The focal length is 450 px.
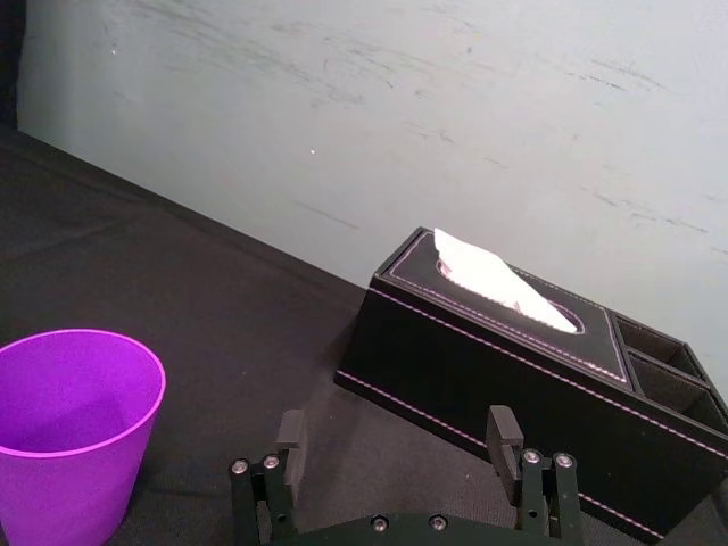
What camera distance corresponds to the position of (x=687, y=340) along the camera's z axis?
0.626 meters

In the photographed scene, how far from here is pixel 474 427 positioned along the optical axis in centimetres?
30.5

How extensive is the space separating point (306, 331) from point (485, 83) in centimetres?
42.4

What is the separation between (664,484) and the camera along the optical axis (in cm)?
27.1

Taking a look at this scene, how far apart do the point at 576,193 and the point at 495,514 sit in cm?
46.2

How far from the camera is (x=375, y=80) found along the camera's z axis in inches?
25.04

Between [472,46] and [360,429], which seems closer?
[360,429]

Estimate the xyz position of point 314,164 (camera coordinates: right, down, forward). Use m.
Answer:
(-0.085, -0.184, 0.713)

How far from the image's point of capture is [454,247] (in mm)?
333

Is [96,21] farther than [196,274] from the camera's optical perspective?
Yes

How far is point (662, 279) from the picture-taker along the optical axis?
0.604 metres

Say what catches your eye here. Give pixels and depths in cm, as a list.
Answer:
- black leather tissue box (518, 366): 27.6 cm
- purple cup (72, 428): 20.4 cm

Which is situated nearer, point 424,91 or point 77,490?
point 77,490

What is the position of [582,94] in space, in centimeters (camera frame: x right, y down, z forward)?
(26.9, -23.2, 55.6)

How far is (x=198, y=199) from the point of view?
81.3 centimetres

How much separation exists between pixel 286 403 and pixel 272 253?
207 mm

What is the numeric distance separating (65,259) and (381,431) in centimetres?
28.3

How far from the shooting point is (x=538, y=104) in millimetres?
576
